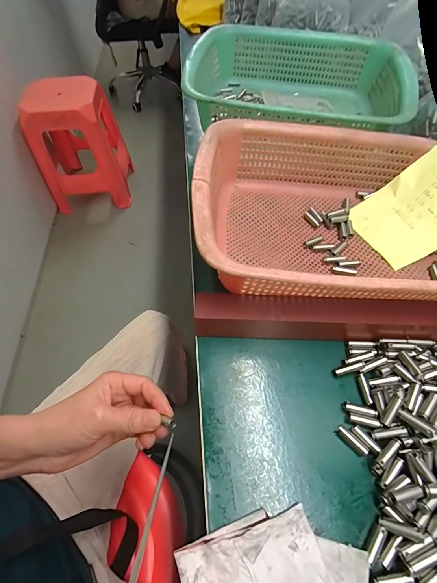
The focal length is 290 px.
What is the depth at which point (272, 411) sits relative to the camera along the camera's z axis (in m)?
0.24

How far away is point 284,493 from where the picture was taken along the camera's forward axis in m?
0.21

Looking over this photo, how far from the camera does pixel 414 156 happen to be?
0.34 metres

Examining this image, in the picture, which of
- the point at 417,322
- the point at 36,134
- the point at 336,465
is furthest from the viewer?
the point at 36,134

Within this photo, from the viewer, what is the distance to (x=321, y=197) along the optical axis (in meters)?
0.38

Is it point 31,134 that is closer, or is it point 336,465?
point 336,465

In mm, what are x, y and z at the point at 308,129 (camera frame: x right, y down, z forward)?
(102, -185, 330)

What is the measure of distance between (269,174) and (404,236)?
17.5 centimetres

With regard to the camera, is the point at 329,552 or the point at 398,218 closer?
the point at 329,552

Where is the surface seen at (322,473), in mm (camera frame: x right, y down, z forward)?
(77, 135, 215)

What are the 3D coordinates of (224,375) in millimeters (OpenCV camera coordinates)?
(6, 74, 254)

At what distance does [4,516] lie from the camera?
292 mm

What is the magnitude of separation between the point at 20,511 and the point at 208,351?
0.27 metres

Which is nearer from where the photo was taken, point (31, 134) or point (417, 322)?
point (417, 322)

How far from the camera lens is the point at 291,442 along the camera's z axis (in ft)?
0.74

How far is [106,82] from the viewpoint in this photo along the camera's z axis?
2022 mm

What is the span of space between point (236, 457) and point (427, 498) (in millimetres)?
129

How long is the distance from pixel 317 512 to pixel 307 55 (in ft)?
1.97

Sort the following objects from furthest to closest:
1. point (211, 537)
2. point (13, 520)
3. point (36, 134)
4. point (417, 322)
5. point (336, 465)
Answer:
1. point (36, 134)
2. point (13, 520)
3. point (417, 322)
4. point (336, 465)
5. point (211, 537)

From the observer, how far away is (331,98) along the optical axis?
47.7cm

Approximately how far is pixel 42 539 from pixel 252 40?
0.70m

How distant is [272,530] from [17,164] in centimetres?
159.6

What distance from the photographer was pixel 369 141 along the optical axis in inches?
13.22
